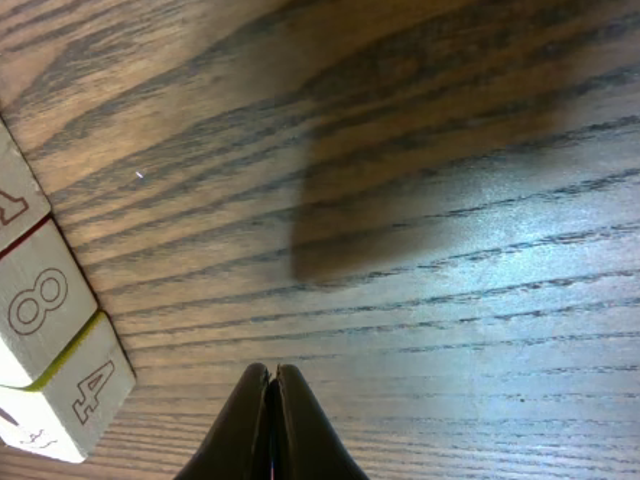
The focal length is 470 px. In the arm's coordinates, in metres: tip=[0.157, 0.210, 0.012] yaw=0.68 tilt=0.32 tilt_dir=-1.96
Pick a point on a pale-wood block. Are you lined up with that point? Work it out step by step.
Pale-wood block: at (51, 417)
Spot straight below the gripper: (297, 310)
Error right in the image ≈ -0.057 m
Error up in the image ≈ -0.028 m
Image right, in the arm's axes = (cos(yaw), sin(yaw)) = (cos(0.68), sin(0.68)) = (0.778, 0.629)
Image up, in the arm's axes = (-sin(yaw), cos(yaw)) = (-0.629, 0.778)
Move = error right × image right + error up × image up = -0.057 × (0.778, 0.629) + (-0.028) × (-0.629, 0.778) = (-0.027, -0.058) m
New position = tip + move = (0.157, 0.210) + (-0.027, -0.058) = (0.130, 0.152) m
Length of the move = √((-0.027)² + (-0.058)²) = 0.064 m
Lined up (within 0.02 m)? 0.064 ≥ 0.02, so no
